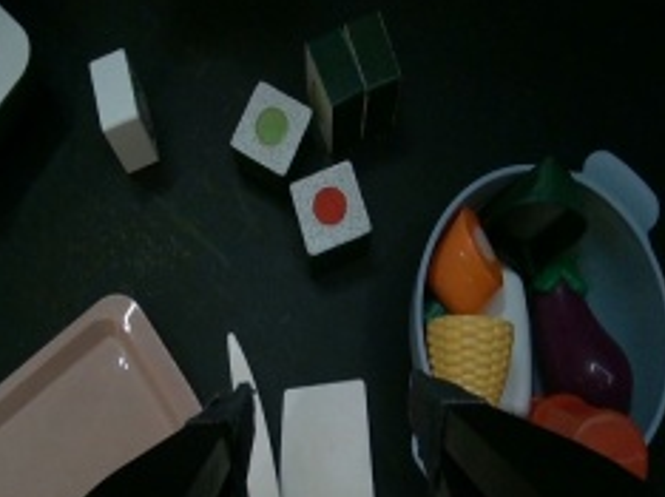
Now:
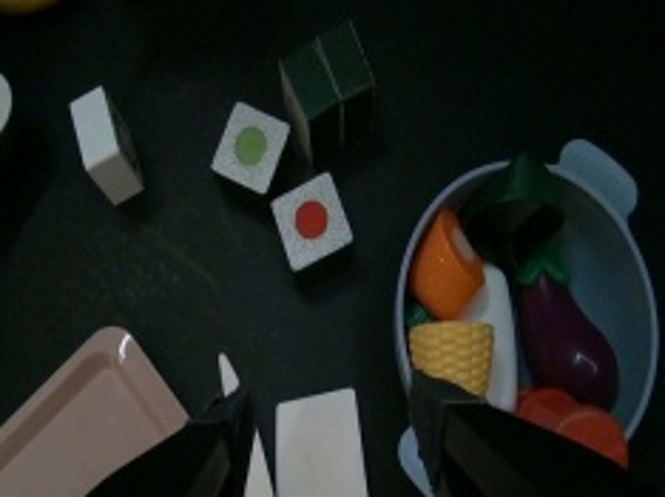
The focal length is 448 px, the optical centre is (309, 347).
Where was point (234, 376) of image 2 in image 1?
[242, 358]
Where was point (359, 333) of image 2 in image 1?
[371, 326]
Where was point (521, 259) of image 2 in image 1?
[539, 266]
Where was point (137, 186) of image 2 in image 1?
[152, 156]
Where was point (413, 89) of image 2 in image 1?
[436, 89]
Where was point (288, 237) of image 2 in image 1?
[305, 221]
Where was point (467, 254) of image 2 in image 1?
[488, 253]
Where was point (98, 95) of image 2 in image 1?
[119, 57]
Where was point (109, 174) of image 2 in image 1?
[125, 140]
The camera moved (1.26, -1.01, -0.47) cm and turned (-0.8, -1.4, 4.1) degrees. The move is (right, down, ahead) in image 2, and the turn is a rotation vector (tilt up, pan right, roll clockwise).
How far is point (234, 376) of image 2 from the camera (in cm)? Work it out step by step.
Same point in image 1: (242, 358)
Lens distortion: small, but non-square pixels can throw off triangulation
Depth ≈ 27.2 cm
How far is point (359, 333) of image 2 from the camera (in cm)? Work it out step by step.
Same point in image 1: (371, 326)
Lens distortion: small
Without the rotation = (371, 326) rotated by (0.8, 1.4, -4.1) degrees = (380, 315)
Disparity in x = 380 − 359 = 21 px
Pixels from centre = 380 − 309 = 71 px
Depth = (focal length × move right − pixels from centre × move ahead) ÷ disparity = (448 × 1.26 − 71 × (-0.47)) ÷ 21 = (564.48 − (-33.37)) ÷ 21 = 597.85 ÷ 21 = 28.5 cm
